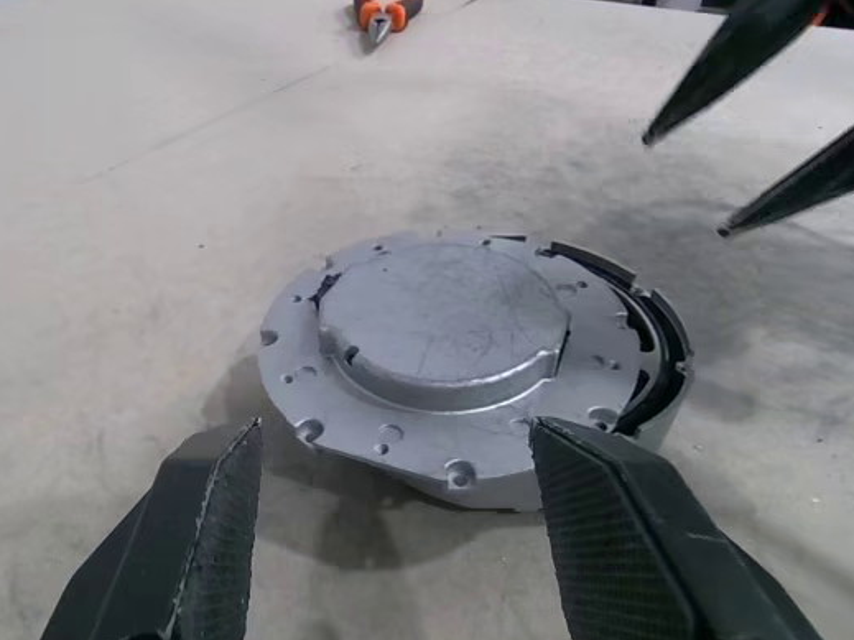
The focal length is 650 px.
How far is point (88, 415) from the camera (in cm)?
21.0
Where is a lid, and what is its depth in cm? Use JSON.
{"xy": [446, 357], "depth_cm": 15.6}
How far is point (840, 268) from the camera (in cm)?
26.3
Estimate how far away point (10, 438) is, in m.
0.203
